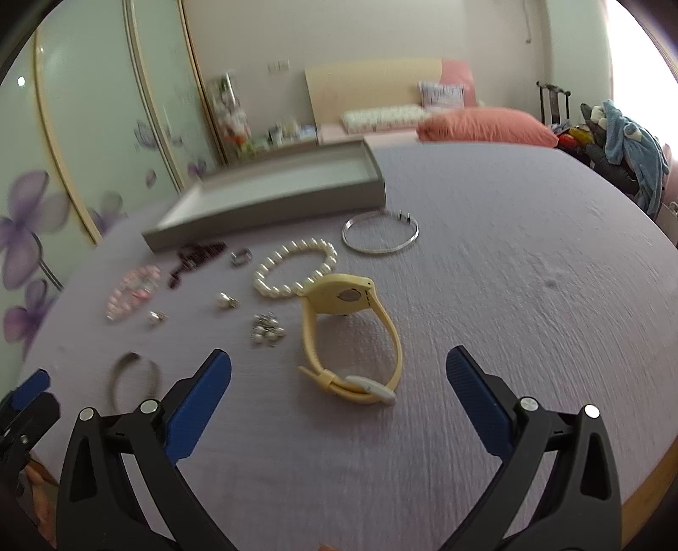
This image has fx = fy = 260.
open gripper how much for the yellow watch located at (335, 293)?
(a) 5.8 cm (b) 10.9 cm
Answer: (a)
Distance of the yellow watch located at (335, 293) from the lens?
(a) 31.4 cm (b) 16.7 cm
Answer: (b)
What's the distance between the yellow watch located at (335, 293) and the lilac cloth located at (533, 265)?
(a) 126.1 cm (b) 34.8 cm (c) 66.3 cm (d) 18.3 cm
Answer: (d)
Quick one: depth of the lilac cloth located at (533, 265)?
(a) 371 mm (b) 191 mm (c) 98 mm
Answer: (b)
